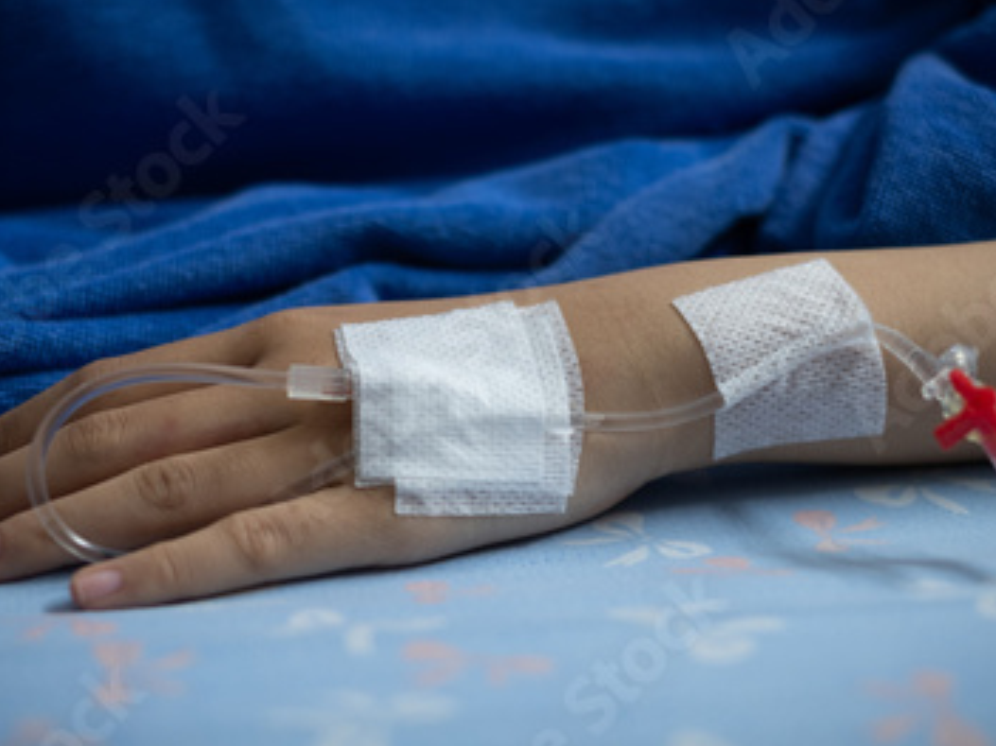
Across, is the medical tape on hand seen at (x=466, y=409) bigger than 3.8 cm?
Yep

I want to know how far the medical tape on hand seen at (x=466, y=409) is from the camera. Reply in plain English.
Approximately 37.9 cm.

